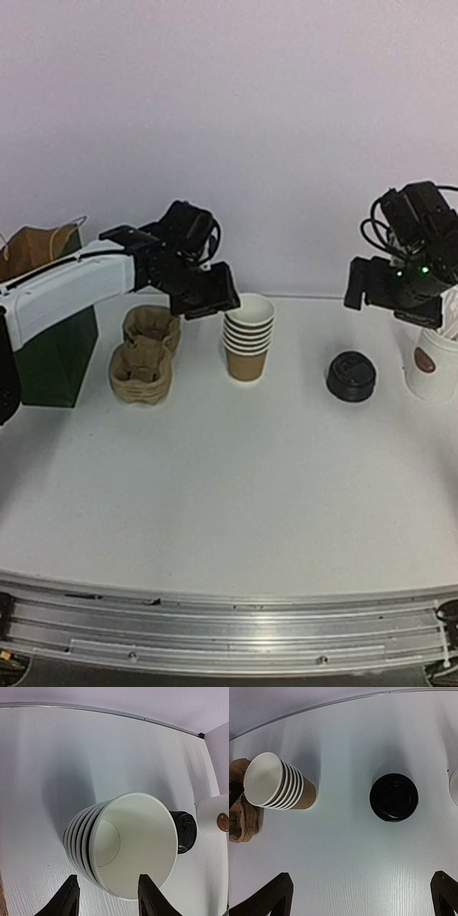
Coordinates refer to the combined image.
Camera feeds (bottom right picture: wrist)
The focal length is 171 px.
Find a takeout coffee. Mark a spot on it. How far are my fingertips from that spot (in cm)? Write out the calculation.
Where the fingertips would meet: pixel (361, 884), depth ~ 9.3 cm
Takeout coffee: pixel (394, 797), depth ~ 30.2 cm
Forward = object depth - fingertip depth = 30.2 - 9.3 = 20.9 cm
Right of the fingertips ~ 5.6 cm
Down from the fingertips ~ -5.2 cm
Straight-line distance = sqrt(forward**2 + right**2 + down**2) = sqrt(20.9**2 + 5.6**2 + (-5.2)**2) = 22.3 cm
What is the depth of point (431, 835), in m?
0.318
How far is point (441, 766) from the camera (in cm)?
33.9
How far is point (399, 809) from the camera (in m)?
0.297
